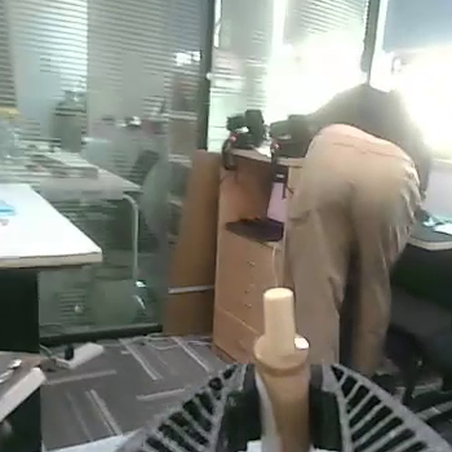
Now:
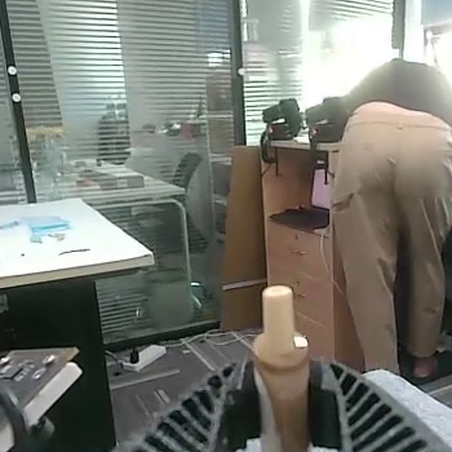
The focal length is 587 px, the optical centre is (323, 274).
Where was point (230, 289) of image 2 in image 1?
[176, 293]
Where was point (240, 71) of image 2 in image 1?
[208, 75]
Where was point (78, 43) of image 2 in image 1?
[41, 25]
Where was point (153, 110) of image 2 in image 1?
[113, 102]
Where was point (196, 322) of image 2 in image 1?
[138, 323]
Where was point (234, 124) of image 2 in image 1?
[197, 127]
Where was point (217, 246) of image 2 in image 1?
[168, 247]
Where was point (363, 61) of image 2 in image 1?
[331, 81]
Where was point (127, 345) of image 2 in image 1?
[62, 341]
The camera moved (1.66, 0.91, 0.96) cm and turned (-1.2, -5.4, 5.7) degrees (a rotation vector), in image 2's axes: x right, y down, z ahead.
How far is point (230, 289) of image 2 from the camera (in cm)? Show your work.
In image 1: (176, 293)
Lens distortion: small
With the camera's turn undone = (176, 293) rotated by (1.2, 5.4, -5.7) degrees = (236, 292)
Disparity in x = 236 − 230 = 6 px, too small to triangulate
Depth by eye ≈ 235.9 cm
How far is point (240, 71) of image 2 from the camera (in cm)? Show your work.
In image 1: (208, 75)
Lens distortion: small
With the camera's turn undone = (208, 75) rotated by (1.2, 5.4, -5.7) degrees = (244, 74)
Disparity in x = 244 − 240 = 4 px, too small to triangulate
Depth by eye ≈ 229.4 cm
